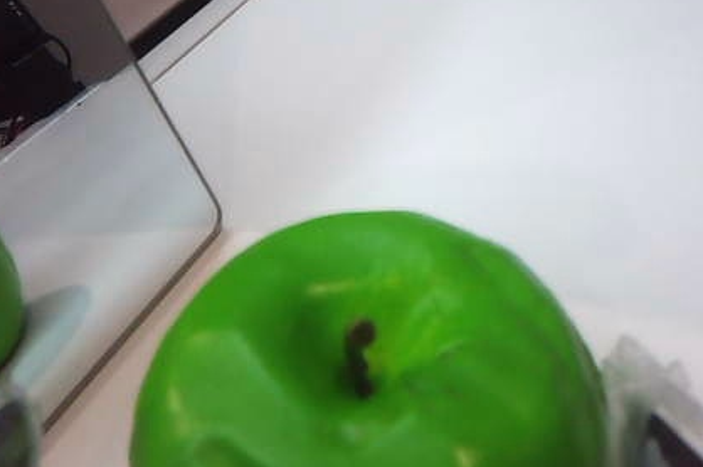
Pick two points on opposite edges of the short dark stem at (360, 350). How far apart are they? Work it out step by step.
Actual size ~ 1.2 cm
Endpoints: (360, 320), (360, 397)
Apparent size = 397 - 320 = 77 px
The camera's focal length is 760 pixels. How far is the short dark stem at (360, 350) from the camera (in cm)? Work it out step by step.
Depth = focal length * actual size / apparent size = 760 * 1.2 / 77 = 11.8 cm
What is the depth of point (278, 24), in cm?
32.1
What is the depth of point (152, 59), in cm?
30.5
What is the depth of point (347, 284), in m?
0.125
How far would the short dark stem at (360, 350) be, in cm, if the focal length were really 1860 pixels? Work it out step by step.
Depth = focal length * actual size / apparent size = 1860 * 1.2 / 77 = 29.0 cm
